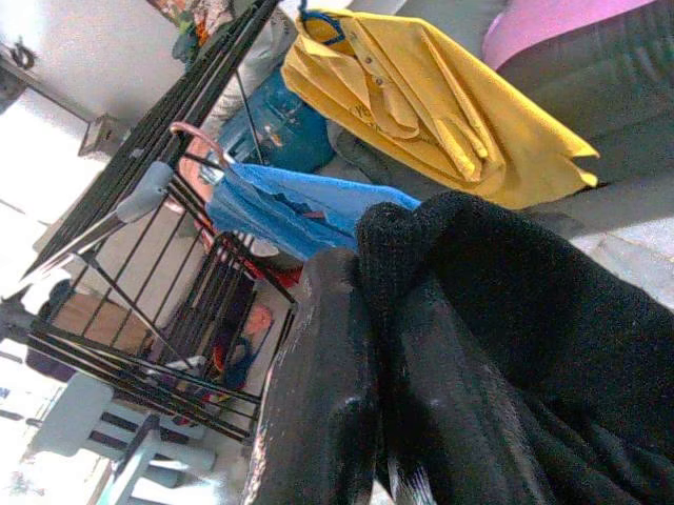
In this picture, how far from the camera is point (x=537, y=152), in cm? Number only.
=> 68.5
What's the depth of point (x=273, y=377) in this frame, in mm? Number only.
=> 61
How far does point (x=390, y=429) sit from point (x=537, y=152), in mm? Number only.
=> 719
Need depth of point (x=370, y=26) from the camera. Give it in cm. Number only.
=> 64.0
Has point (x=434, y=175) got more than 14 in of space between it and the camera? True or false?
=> True.
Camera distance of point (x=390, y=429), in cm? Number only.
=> 6.3
